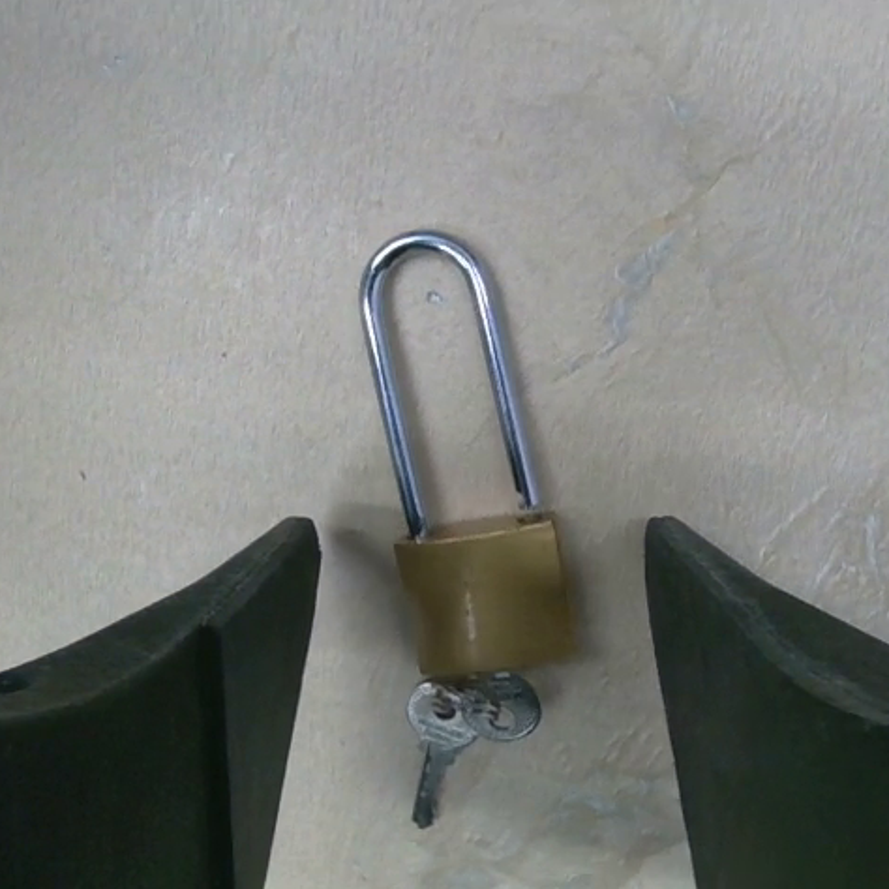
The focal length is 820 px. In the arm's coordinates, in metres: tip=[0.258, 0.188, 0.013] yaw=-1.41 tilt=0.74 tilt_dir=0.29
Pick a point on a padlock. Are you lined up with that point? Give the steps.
Padlock: at (477, 565)
Where the gripper would land if it went straight down: (480, 535)
Error right in the image ≈ -0.001 m
Error up in the image ≈ -0.005 m
Image right, in the arm's axes = (cos(yaw), sin(yaw)) = (cos(-1.41), sin(-1.41)) = (0.160, -0.987)
Image up, in the arm's axes = (-sin(yaw), cos(yaw)) = (0.987, 0.160)
Move = error right × image right + error up × image up = -0.001 × (0.160, -0.987) + (-0.005) × (0.987, 0.160) = (-0.005, 0.000) m
Target = tip + move = (0.258, 0.188) + (-0.005, 0.000) = (0.253, 0.188) m
Distance to move = √((-0.005)² + 0.000²) = 0.005 m
Lined up (within 0.02 m)? 0.005 < 0.02, so yes
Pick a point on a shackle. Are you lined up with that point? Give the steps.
Shackle: at (422, 241)
Where the gripper would land if it went straight down: (480, 535)
Error right in the image ≈ -0.011 m
Error up in the image ≈ 0.052 m
Image right, in the arm's axes = (cos(yaw), sin(yaw)) = (cos(-1.41), sin(-1.41)) = (0.160, -0.987)
Image up, in the arm's axes = (-sin(yaw), cos(yaw)) = (0.987, 0.160)
Move = error right × image right + error up × image up = -0.011 × (0.160, -0.987) + 0.052 × (0.987, 0.160) = (0.050, 0.019) m
Target = tip + move = (0.258, 0.188) + (0.050, 0.019) = (0.308, 0.207) m
Distance to move = √(0.050² + 0.019²) = 0.053 m
Lined up (within 0.02 m)? 0.053 ≥ 0.02, so no
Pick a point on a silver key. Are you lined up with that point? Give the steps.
Silver key: at (437, 721)
Where the gripper would land if it went straight down: (480, 535)
Error right in the image ≈ -0.010 m
Error up in the image ≈ -0.041 m
Image right, in the arm's axes = (cos(yaw), sin(yaw)) = (cos(-1.41), sin(-1.41)) = (0.160, -0.987)
Image up, in the arm's axes = (-sin(yaw), cos(yaw)) = (0.987, 0.160)
Move = error right × image right + error up × image up = -0.010 × (0.160, -0.987) + (-0.041) × (0.987, 0.160) = (-0.042, 0.003) m
Target = tip + move = (0.258, 0.188) + (-0.042, 0.003) = (0.216, 0.191) m
Distance to move = √((-0.042)² + 0.003²) = 0.042 m
Lined up (within 0.02 m)? 0.042 ≥ 0.02, so no
